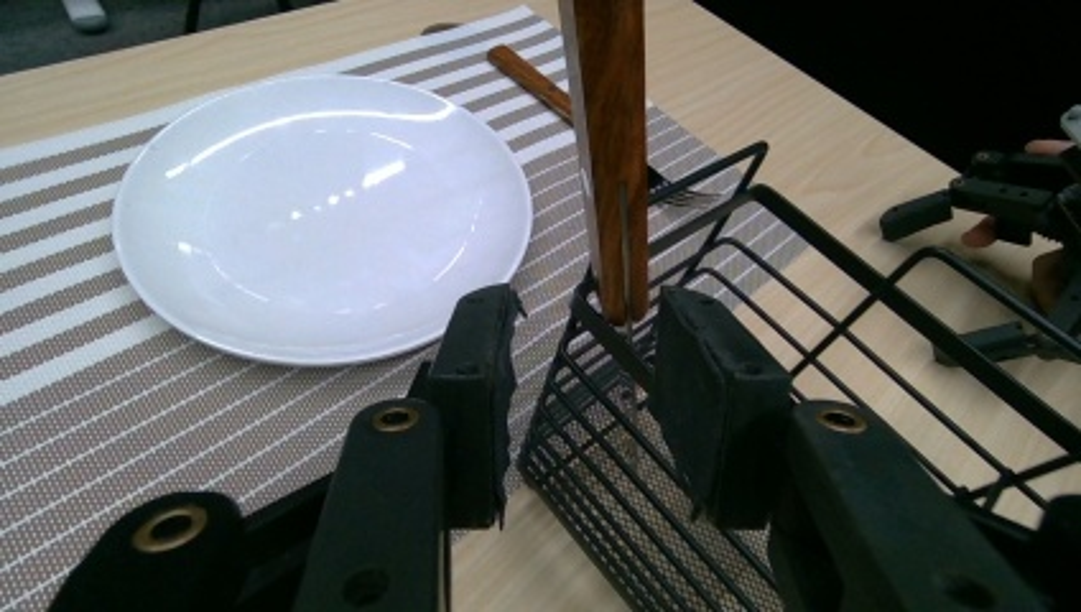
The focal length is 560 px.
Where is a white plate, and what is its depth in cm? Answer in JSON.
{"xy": [325, 207], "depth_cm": 29.5}
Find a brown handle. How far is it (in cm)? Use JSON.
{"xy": [506, 57], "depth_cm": 39.5}
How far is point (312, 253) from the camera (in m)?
0.277
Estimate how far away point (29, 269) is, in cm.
25.1
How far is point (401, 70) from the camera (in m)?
0.382
